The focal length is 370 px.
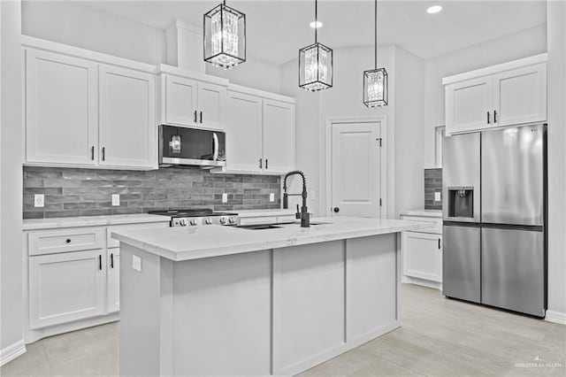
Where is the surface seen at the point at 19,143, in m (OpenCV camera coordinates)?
(-1.94, -0.33, 2.74)

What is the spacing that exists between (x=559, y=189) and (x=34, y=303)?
15.0 feet

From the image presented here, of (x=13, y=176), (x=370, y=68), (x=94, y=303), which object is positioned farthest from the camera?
(x=370, y=68)

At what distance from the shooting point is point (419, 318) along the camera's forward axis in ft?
11.4

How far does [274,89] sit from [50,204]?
11.0 ft

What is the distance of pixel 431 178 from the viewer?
17.1ft

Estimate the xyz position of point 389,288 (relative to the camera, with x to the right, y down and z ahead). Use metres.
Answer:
(0.90, 0.84, 3.12)

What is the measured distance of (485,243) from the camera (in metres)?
3.81

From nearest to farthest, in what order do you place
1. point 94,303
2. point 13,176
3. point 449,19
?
point 13,176, point 94,303, point 449,19

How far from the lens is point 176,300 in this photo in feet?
6.12

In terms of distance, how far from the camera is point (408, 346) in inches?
112

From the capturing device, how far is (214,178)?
15.8ft

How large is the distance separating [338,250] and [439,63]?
3.75 m

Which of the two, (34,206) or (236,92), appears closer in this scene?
(34,206)

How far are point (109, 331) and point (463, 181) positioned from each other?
3746 mm

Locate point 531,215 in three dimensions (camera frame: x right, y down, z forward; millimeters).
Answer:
(2355, 255, 3502)

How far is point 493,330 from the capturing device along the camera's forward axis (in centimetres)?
319

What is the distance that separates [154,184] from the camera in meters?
4.22

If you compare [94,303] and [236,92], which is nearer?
[94,303]

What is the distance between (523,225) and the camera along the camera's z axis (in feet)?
11.7

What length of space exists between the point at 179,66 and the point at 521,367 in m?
4.12

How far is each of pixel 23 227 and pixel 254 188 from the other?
2.93m

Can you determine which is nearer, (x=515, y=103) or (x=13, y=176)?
(x=13, y=176)
